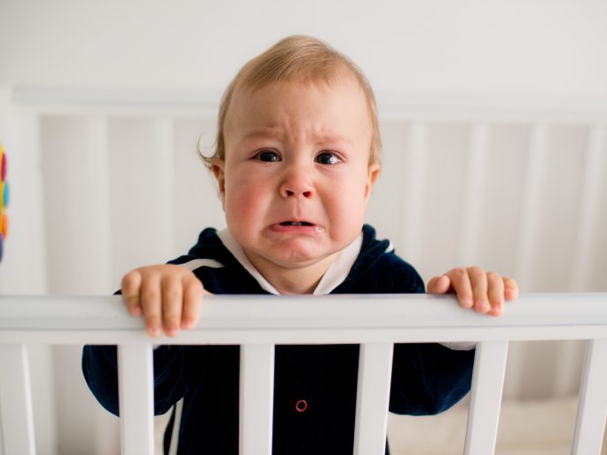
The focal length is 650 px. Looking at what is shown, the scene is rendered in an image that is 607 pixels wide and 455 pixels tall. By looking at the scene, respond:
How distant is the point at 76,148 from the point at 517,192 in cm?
91

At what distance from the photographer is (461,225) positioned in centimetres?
128

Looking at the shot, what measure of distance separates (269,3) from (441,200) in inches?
21.1

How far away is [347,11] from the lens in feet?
3.97

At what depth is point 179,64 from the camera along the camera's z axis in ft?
3.94

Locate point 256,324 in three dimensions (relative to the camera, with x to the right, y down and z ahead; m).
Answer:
(-0.03, 0.07, 0.48)

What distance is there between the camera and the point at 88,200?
1.25m

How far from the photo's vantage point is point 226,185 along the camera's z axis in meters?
0.68

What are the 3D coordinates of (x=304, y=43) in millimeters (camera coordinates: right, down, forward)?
(2, -202, 709)

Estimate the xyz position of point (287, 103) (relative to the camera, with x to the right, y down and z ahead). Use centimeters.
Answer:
(-2, -12, 63)

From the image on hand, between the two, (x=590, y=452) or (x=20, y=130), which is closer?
(x=590, y=452)

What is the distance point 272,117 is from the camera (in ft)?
2.09

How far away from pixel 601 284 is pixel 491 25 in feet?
2.04

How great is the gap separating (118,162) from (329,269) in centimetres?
67

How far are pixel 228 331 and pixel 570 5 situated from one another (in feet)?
3.64

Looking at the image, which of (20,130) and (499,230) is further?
(499,230)

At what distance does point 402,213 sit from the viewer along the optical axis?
129cm

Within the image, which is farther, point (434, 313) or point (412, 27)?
point (412, 27)

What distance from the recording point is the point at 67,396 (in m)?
1.34

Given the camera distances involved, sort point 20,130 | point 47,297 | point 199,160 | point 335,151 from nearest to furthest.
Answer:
point 47,297, point 335,151, point 20,130, point 199,160

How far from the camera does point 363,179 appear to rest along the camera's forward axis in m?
0.68

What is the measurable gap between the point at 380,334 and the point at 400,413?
1.00ft

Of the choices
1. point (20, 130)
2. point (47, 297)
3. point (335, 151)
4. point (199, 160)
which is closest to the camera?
point (47, 297)
